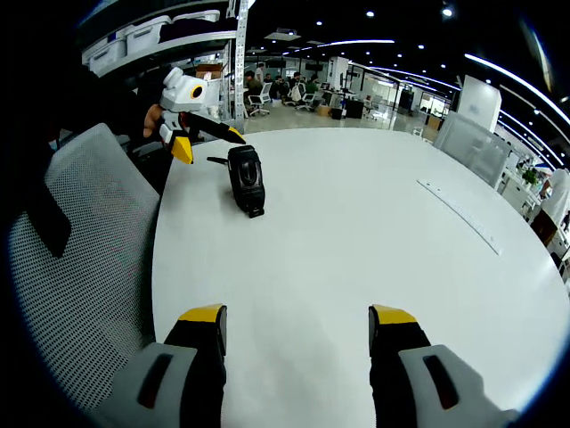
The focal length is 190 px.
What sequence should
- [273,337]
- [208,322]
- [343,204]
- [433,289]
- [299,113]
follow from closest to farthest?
[208,322]
[273,337]
[433,289]
[343,204]
[299,113]

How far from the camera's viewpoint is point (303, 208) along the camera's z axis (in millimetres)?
299

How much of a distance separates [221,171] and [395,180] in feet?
1.322

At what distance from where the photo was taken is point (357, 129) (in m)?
0.739

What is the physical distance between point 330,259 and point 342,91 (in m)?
5.331

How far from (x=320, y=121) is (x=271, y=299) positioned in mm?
4089

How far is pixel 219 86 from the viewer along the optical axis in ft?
3.400

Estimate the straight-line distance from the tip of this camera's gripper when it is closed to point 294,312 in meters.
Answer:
0.059

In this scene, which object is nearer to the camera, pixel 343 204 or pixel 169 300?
pixel 169 300

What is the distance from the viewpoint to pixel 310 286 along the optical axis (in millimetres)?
198

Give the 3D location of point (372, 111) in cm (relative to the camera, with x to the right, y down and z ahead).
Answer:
(232.0, -309.3, 442.1)

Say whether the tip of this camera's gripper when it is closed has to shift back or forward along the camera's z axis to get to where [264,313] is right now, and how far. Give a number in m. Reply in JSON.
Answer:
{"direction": "forward", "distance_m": 0.047}

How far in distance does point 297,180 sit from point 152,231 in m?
0.288

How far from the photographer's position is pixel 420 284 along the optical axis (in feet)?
0.635

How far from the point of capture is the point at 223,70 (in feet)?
3.382

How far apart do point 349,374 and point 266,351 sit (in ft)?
0.266

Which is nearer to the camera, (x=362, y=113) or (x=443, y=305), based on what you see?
(x=443, y=305)

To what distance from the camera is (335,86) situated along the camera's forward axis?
4427 millimetres

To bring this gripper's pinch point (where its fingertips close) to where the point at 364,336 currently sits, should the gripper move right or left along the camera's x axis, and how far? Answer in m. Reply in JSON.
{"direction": "right", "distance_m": 0.069}

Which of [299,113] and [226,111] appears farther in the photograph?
[299,113]

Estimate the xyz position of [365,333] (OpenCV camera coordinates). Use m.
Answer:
(0.075, 0.115, 0.156)

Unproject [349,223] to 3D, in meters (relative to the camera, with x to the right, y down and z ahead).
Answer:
(0.087, 0.006, 0.277)

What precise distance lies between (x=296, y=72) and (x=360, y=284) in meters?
6.405

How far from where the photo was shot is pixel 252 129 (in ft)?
9.892

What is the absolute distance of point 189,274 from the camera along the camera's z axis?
0.198 metres

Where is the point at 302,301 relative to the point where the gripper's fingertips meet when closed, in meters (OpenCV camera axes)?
(0.007, 0.024, 0.058)

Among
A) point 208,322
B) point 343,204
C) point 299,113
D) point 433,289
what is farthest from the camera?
point 299,113
